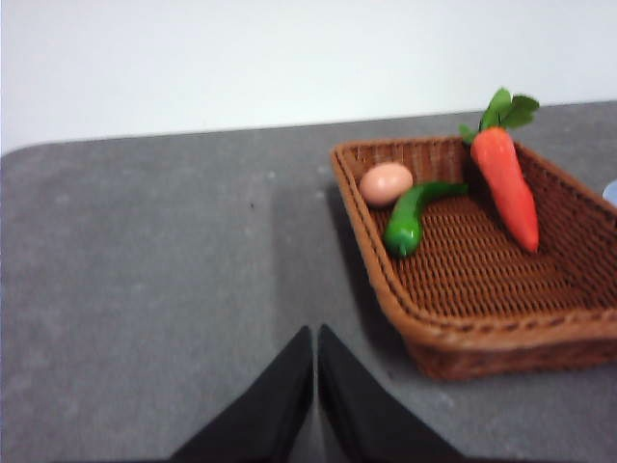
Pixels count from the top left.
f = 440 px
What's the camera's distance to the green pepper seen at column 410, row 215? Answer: Roughly 0.366 meters from the viewpoint.
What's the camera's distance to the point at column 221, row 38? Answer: Roughly 0.636 meters from the viewpoint.
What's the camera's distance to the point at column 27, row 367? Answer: Roughly 0.290 meters from the viewpoint.
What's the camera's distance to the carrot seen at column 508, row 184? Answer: Roughly 0.393 meters from the viewpoint.
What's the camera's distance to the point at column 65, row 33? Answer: Roughly 0.600 meters from the viewpoint.
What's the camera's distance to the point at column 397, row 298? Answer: Roughly 0.240 meters from the viewpoint.
